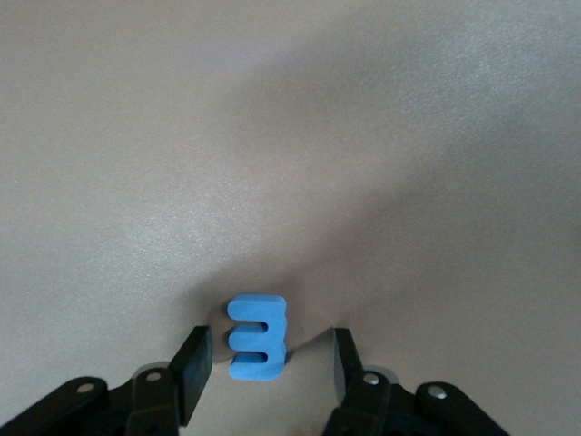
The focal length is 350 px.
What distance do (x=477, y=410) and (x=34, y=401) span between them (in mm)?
191

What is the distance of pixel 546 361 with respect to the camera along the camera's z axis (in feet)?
0.505

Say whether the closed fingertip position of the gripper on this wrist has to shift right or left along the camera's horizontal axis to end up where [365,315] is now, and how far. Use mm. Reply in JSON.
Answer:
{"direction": "right", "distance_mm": 42}

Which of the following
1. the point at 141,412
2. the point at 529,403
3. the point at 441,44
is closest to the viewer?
the point at 141,412

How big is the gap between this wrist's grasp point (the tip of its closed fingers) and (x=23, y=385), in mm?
119

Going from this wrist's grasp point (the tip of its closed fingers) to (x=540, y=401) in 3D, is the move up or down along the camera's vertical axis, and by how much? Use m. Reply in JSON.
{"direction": "down", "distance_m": 0.018}

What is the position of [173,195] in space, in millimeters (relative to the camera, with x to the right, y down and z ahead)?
(-51, -11, 150)

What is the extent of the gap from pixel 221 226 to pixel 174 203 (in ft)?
0.074

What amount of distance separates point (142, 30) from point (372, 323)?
15.5 centimetres

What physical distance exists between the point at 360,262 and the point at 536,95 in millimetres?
96

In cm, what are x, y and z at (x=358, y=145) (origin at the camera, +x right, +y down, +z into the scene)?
(2.6, -3.1, 14.3)

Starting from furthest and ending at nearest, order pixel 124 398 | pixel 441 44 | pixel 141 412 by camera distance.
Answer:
pixel 441 44, pixel 124 398, pixel 141 412

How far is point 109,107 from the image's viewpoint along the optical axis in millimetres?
145

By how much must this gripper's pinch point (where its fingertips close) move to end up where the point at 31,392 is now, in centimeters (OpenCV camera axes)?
(-11.5, 1.9, 0.2)

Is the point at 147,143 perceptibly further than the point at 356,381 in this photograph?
Yes

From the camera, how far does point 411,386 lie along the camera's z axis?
0.158m

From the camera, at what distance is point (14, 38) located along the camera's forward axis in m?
0.143

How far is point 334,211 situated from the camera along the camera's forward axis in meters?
0.148

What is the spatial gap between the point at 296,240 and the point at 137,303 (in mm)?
77

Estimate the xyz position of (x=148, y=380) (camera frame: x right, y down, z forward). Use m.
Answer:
(-0.046, 0.051, 0.111)

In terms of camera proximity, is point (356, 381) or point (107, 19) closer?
point (356, 381)

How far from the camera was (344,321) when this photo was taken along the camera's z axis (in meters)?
0.155

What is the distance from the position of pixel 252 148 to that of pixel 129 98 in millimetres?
55

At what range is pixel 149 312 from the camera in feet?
0.518

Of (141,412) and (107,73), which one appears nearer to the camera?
(141,412)

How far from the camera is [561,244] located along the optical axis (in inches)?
5.75

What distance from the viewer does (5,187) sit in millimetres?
152
